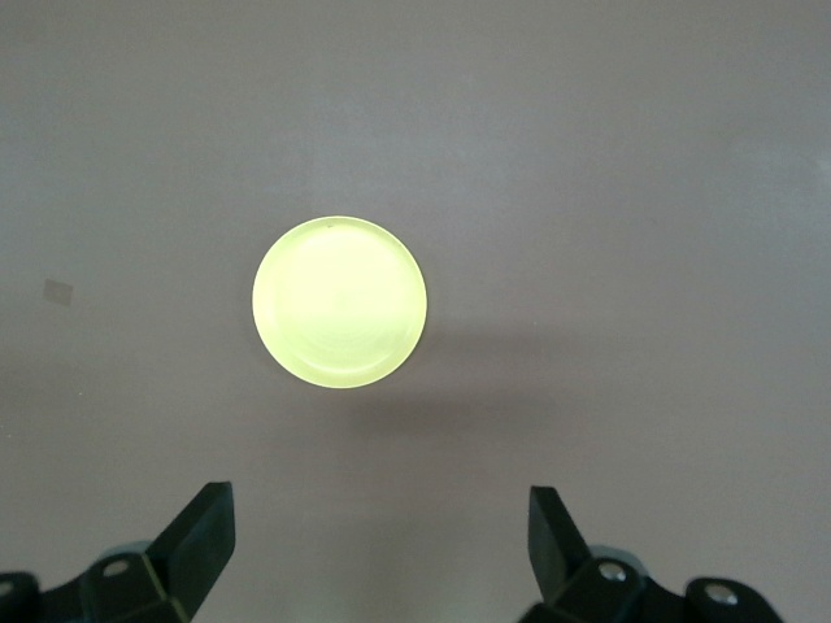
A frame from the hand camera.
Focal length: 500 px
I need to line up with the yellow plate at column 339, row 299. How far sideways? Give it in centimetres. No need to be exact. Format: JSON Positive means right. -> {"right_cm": -7}
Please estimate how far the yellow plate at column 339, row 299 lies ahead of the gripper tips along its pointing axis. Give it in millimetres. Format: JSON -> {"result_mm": 397}
